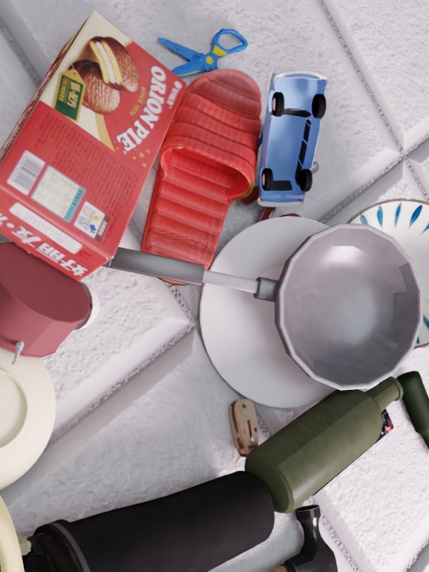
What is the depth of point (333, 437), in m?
0.739
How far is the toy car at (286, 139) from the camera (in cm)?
75.8
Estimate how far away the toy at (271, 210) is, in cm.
82.9
